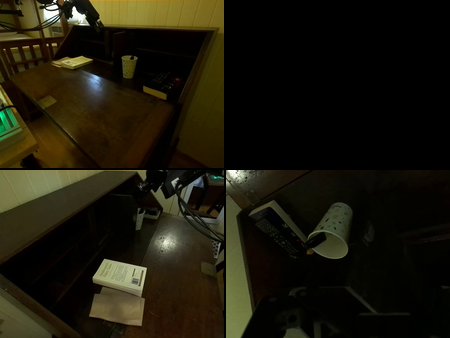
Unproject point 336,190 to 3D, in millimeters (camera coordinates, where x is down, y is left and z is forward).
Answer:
(-141, 4, 379)

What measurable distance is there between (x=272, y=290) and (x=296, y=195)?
0.324 meters

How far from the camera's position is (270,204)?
44.3cm

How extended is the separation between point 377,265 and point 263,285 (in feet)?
1.310

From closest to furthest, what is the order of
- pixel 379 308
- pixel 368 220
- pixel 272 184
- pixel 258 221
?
pixel 379 308 < pixel 368 220 < pixel 272 184 < pixel 258 221

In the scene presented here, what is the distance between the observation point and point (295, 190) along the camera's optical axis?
41.2 centimetres

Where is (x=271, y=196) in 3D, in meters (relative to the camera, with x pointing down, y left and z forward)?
(-0.151, 0.174, 0.448)

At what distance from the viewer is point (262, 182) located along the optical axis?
1.384 feet

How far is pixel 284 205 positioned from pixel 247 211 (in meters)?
0.144

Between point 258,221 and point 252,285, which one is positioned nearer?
point 258,221

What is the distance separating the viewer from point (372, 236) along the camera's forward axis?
299 millimetres

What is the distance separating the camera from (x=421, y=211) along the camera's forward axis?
0.363 meters

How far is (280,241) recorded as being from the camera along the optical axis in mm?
497

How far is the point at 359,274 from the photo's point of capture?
0.248m

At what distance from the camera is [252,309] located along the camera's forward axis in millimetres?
520

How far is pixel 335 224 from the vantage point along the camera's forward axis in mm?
347

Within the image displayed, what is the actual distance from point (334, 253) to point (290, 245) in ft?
0.583

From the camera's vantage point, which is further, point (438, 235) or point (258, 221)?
point (258, 221)

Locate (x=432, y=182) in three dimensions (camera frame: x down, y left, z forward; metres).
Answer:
(-0.129, -0.168, 0.312)

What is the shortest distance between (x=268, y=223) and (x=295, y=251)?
11.5 centimetres

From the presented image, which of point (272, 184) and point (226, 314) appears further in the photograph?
point (226, 314)

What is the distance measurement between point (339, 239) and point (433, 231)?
0.690ft

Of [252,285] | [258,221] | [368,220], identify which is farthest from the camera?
[252,285]
